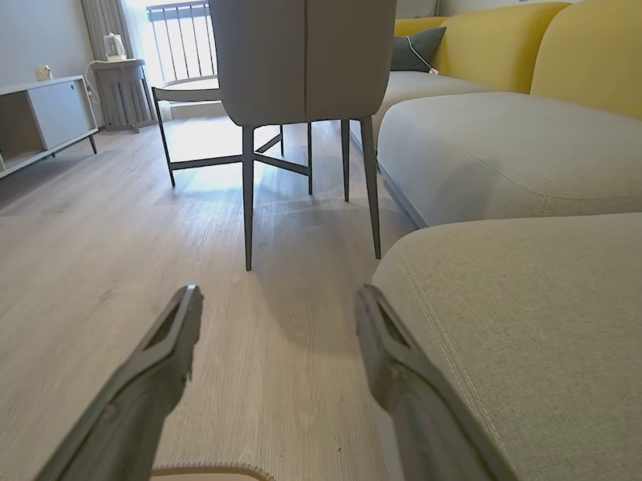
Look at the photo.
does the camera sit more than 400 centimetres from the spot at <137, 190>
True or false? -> False
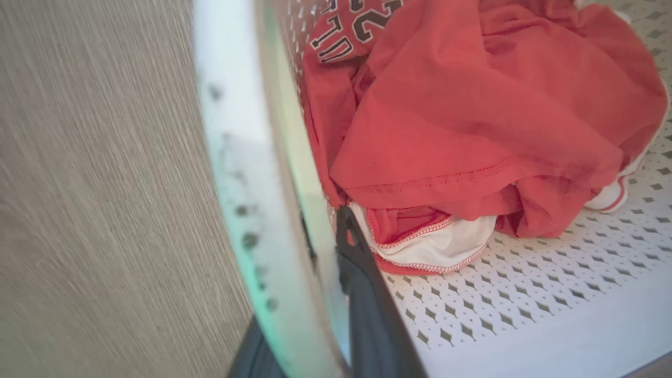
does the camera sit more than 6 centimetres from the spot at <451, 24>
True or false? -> True
